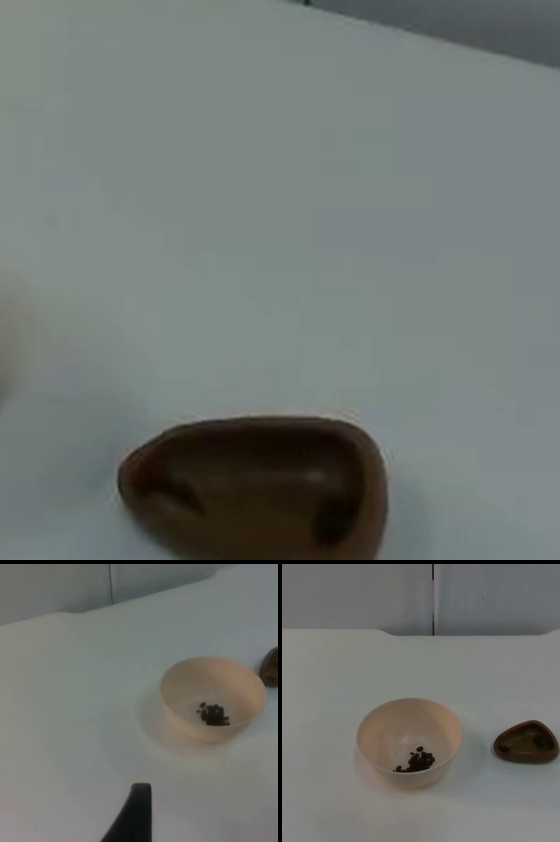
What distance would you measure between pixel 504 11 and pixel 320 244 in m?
0.217

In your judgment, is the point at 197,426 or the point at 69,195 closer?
the point at 197,426

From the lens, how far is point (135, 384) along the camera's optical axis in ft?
1.933

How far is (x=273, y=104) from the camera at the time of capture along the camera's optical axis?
0.753 m

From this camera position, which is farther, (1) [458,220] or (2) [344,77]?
(2) [344,77]

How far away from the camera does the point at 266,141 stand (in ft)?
2.387

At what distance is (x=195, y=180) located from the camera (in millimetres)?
700

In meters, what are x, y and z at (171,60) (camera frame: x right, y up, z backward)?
(-0.057, 0.114, -0.781)

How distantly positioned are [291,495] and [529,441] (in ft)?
0.322

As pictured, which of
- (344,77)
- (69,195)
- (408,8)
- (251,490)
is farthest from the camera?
(408,8)

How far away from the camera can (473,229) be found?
681mm

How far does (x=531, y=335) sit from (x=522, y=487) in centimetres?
8.7

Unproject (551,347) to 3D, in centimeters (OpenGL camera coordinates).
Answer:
(10.9, -2.8, -62.1)

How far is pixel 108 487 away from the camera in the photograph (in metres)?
0.546

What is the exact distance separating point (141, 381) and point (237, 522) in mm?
88

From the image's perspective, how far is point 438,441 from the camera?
575 mm

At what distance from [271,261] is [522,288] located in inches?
4.17

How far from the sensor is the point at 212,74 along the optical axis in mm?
770

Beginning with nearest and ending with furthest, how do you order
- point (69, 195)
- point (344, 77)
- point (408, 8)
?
point (69, 195) < point (344, 77) < point (408, 8)

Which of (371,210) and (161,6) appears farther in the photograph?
(161,6)

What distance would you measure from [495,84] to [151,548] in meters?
0.350

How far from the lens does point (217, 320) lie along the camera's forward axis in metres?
0.622

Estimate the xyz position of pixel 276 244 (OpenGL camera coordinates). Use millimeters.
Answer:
(-2, 16, -664)
